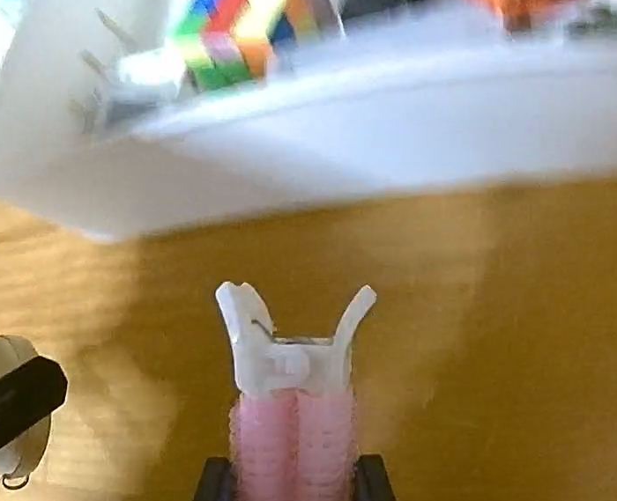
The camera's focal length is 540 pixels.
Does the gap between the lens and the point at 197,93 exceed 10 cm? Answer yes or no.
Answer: yes
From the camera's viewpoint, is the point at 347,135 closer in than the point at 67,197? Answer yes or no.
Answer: yes
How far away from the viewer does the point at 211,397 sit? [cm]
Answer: 21.8 cm
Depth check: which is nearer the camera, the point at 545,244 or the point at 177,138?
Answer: the point at 177,138
